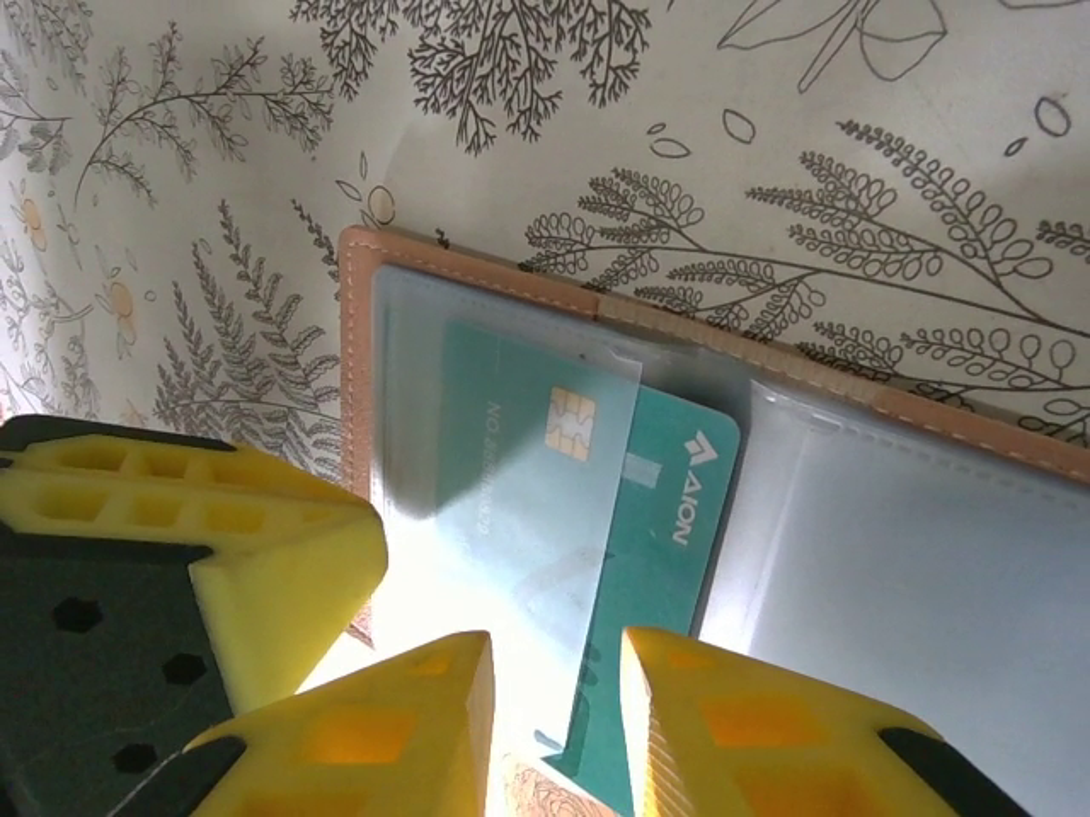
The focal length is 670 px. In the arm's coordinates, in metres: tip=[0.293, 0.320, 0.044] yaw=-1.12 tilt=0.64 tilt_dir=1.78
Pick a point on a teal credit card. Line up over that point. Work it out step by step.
Teal credit card: pixel (683, 443)
Spot straight below the gripper: (637, 586)
Error right in the image: about 0.007 m
Error up in the image: about 0.026 m
Image right, in the arm's axes = (cos(yaw), sin(yaw)) = (cos(-1.12), sin(-1.12)) = (0.436, -0.900)
Image up, in the arm's axes = (-sin(yaw), cos(yaw)) = (0.900, 0.436)
Move = error right * image right + error up * image up = 0.007 * (0.436, -0.900) + 0.026 * (0.900, 0.436) = (0.026, 0.005) m
Goal = tip + move = (0.293, 0.320) + (0.026, 0.005) = (0.319, 0.325) m
Distance to move = sqrt(0.026^2 + 0.005^2) = 0.026 m
Lined up before the move (within 0.02 m)? 0.026 >= 0.02, so no
